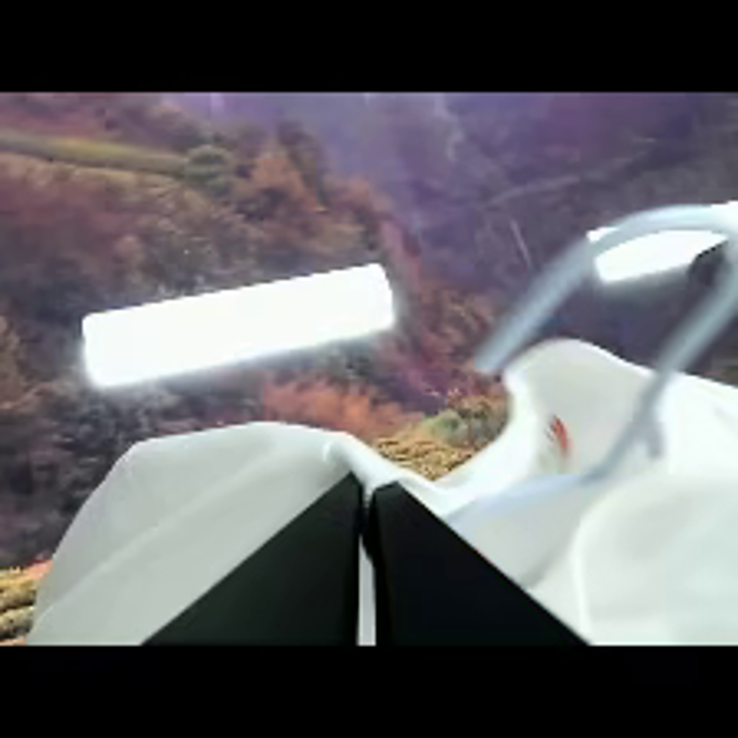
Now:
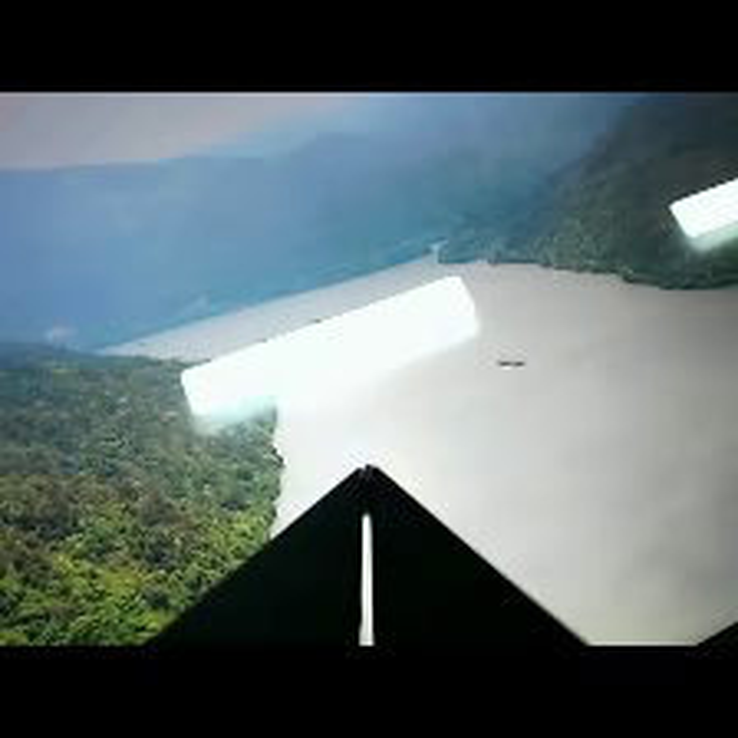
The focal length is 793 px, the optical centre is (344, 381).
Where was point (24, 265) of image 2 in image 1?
out of view
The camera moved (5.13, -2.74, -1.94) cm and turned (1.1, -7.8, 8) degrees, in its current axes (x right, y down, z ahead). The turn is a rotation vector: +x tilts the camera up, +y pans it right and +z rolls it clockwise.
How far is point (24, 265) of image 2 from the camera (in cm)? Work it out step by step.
Match in image 1: out of view, so can't triangulate
Depth ≈ 65.3 cm
